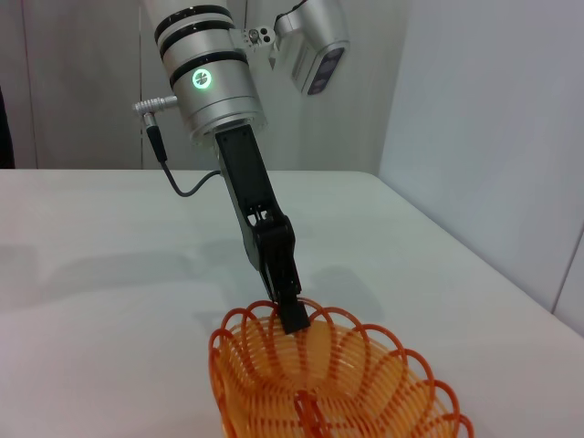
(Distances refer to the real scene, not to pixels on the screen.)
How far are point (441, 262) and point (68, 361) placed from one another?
431mm

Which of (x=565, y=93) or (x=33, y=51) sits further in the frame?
(x=33, y=51)

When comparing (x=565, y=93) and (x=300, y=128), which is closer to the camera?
(x=565, y=93)

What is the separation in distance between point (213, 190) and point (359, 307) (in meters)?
0.310

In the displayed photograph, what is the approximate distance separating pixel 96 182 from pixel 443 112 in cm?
47.9

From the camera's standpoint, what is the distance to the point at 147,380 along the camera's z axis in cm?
41.7

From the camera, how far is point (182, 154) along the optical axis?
7.223 feet

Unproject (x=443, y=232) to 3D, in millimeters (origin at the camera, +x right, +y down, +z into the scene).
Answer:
(200, 16, 761)

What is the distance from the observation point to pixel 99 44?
5.712 feet

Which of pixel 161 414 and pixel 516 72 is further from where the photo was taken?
pixel 516 72

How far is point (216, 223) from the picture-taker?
678mm

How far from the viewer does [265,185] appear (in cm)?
37.0

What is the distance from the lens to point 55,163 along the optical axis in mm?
1895

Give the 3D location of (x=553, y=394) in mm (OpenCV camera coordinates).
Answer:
(217, 148, 474)

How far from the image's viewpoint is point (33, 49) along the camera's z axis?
67.02 inches

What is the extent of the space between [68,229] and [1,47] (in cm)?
135.2

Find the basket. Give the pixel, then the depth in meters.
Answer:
(338, 384), 0.399 meters

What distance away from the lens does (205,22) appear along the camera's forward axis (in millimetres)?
366
